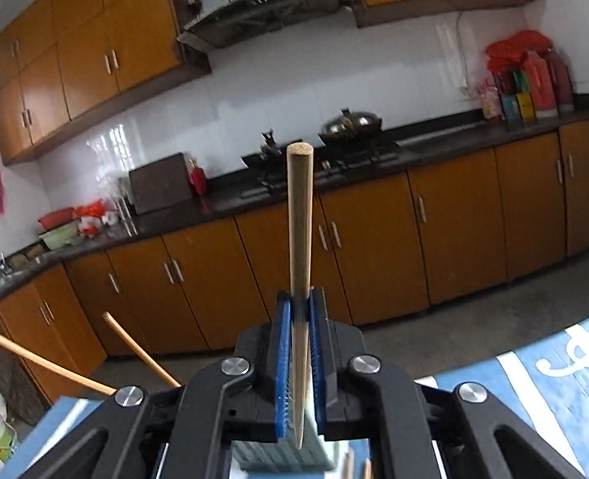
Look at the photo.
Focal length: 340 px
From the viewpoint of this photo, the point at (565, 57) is 125 cm away.
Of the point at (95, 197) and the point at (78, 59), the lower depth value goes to the point at (78, 59).
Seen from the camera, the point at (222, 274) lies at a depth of 157 cm.
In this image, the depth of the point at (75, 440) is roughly 5 cm.
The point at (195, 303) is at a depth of 164 cm.
